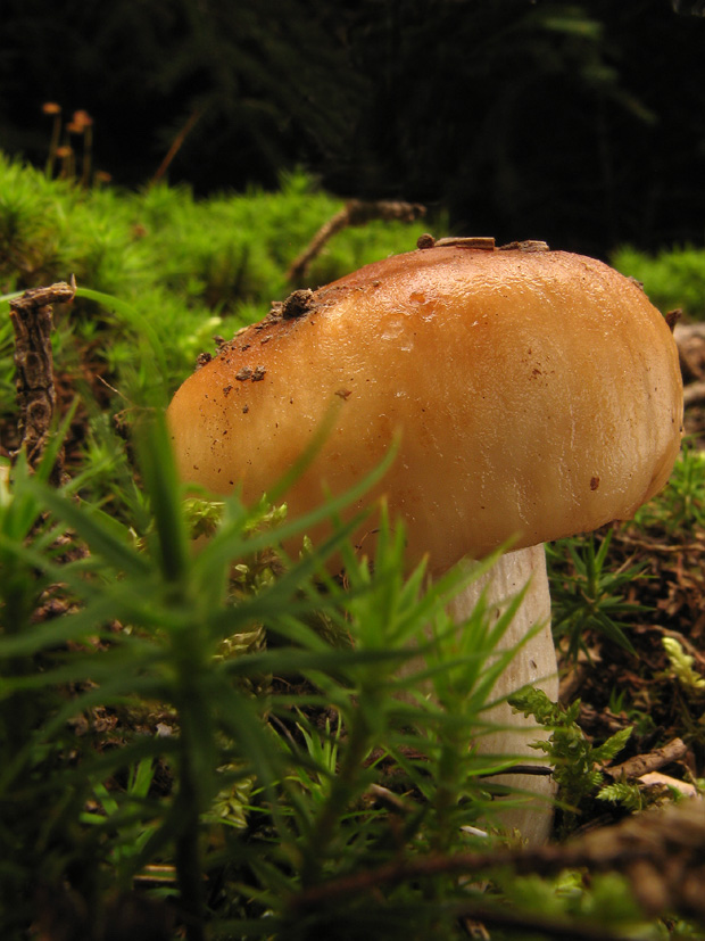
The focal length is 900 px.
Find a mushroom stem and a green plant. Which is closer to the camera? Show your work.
Mushroom stem: pixel (515, 678), depth ≈ 14.8 cm
Green plant: pixel (574, 754), depth ≈ 11.8 cm
Compare the depths: 11.8 < 14.8
Closer to the camera: green plant
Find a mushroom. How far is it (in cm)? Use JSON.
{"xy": [464, 411], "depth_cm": 12.1}
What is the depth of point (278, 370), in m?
0.129
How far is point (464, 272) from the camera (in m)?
0.127
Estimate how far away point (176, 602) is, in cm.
7.4
